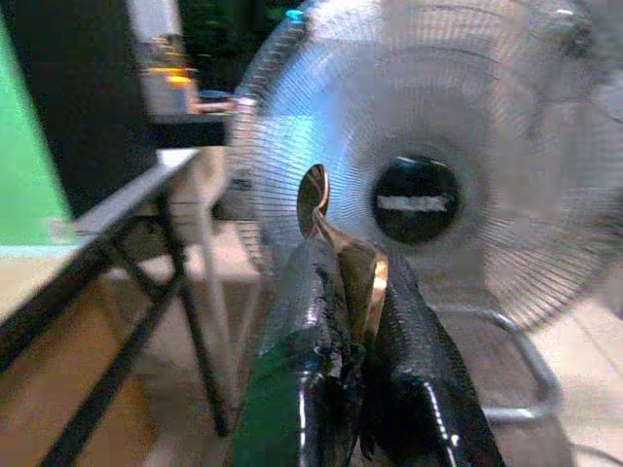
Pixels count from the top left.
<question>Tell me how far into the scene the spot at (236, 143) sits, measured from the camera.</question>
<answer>43.8 cm</answer>
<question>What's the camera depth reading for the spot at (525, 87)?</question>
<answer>32.9 cm</answer>
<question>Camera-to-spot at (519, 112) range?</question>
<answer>33.3 cm</answer>
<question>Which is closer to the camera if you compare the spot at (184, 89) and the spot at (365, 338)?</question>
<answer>The spot at (365, 338)</answer>
